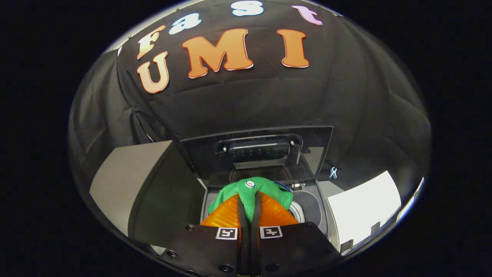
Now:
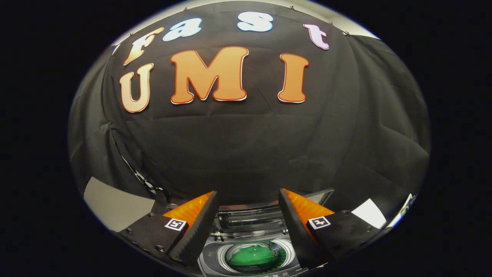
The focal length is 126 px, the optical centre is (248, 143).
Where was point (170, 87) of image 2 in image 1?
[186, 66]
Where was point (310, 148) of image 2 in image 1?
[322, 110]
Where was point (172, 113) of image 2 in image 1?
[190, 86]
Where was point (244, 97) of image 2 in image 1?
[251, 65]
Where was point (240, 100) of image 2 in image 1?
[248, 67]
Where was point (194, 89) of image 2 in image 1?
[207, 64]
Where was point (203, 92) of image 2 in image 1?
[215, 66]
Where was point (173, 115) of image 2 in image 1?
[191, 88]
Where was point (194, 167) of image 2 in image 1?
[215, 132]
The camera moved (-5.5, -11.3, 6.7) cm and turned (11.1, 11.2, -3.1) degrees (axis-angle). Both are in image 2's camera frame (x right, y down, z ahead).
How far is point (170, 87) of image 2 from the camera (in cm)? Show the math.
Match in image 1: (186, 66)
Lens distortion: too large to triangulate
Depth by eye ≈ 48.2 cm
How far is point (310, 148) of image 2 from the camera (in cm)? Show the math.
Match in image 1: (322, 110)
Lens distortion: too large to triangulate
Depth by eye ≈ 74.9 cm
